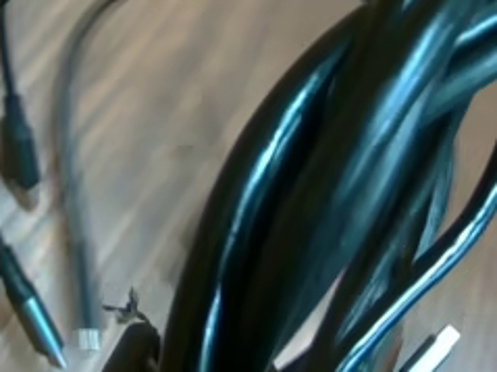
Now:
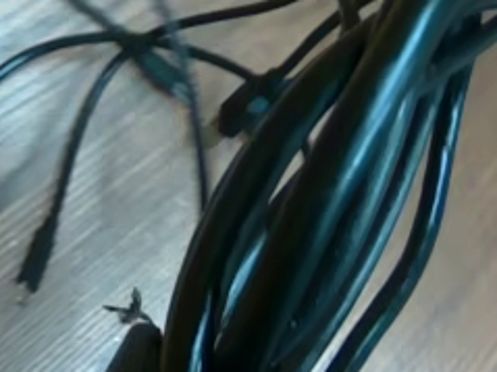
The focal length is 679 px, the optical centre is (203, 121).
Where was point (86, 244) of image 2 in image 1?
out of view
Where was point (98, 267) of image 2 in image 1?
out of view
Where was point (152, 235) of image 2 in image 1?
out of view
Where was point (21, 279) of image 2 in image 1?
out of view
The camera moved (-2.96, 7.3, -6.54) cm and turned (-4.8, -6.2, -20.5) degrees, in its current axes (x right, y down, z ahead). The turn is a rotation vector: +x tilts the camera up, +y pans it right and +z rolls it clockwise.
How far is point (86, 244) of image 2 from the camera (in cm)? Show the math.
Same point in image 1: out of view, so can't triangulate
Estimated depth ≈ 30.4 cm
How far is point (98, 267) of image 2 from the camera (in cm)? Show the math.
Same point in image 1: out of view, so can't triangulate
Estimated depth ≈ 30.6 cm
